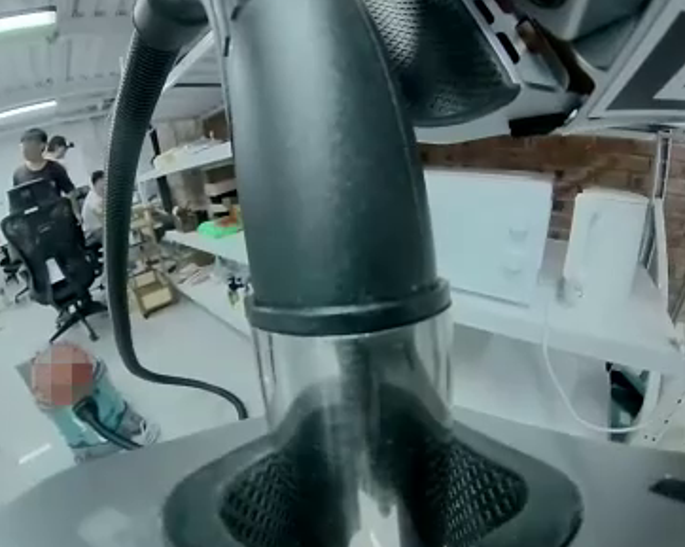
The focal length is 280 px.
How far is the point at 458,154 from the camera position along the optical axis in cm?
105.3

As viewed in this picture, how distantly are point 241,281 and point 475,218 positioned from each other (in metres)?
1.347

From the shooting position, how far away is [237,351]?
4.980 feet

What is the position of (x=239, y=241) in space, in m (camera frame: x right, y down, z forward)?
(-0.483, -0.149, 1.306)

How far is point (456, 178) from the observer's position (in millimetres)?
513

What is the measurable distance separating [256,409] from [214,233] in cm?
87.0

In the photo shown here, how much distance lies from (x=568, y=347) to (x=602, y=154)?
75.7 centimetres

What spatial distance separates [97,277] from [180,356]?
3.857 feet

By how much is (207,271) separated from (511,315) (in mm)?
2027

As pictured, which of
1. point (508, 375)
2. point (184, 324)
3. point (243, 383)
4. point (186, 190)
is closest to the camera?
point (508, 375)

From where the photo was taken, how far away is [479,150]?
99.4 cm

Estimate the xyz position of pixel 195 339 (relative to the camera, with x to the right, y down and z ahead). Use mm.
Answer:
(-904, 407, 1658)

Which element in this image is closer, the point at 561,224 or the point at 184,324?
the point at 561,224

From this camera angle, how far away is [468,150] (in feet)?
3.355

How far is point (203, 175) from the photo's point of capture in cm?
243.1

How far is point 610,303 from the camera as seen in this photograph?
1.435 ft

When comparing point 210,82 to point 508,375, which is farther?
point 210,82

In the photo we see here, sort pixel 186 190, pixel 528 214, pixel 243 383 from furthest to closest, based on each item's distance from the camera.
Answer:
pixel 186 190 > pixel 243 383 > pixel 528 214

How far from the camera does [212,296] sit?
5.734 ft

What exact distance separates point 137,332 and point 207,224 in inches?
41.18

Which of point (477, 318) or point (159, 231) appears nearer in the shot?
point (477, 318)

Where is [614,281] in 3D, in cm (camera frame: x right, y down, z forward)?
(52.4, 1.7, 42.1)

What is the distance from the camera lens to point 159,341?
65.62 inches
